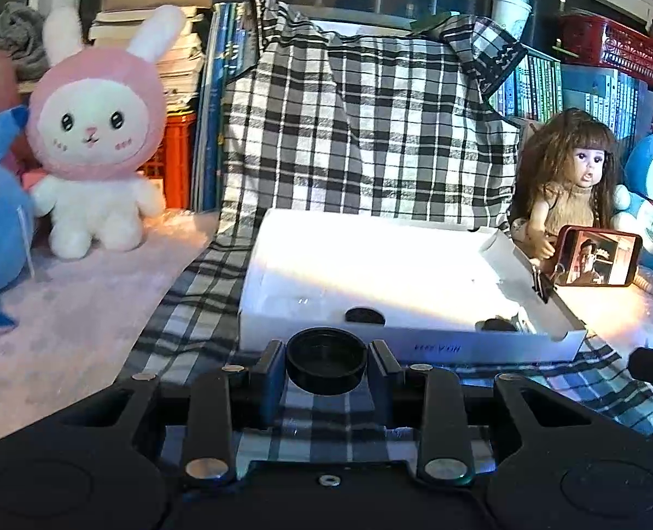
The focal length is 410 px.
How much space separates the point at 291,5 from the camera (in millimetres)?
700

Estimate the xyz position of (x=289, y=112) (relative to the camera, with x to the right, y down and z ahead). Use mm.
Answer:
(-46, -189, 480)

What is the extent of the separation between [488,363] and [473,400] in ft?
0.799

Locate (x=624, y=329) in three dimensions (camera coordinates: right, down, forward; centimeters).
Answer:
(34.2, 7.8, 37.5)

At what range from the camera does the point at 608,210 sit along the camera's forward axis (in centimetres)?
49.9

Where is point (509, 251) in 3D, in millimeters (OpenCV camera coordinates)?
(224, -16, 466)

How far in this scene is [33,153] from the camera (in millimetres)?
357

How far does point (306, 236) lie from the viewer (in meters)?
0.476

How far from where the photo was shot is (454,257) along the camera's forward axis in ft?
1.595

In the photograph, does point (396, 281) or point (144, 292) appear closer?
point (144, 292)

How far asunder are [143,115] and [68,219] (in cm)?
14.7

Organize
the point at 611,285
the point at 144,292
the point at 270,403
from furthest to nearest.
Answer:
the point at 611,285
the point at 144,292
the point at 270,403

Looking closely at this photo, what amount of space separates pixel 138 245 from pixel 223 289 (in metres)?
0.150

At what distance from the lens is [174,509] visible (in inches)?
1.97

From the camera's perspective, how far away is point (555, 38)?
2.110 ft

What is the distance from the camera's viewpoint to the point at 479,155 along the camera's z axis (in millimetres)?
506

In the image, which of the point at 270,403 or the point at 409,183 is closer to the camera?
the point at 270,403

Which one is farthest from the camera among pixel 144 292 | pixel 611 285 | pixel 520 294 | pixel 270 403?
pixel 611 285

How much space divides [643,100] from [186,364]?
2.748 ft

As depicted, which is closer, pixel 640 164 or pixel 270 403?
pixel 270 403

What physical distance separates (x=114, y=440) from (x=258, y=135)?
1.493ft

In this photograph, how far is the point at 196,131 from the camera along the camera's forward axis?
51.1 cm

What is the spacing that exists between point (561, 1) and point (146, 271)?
933 millimetres
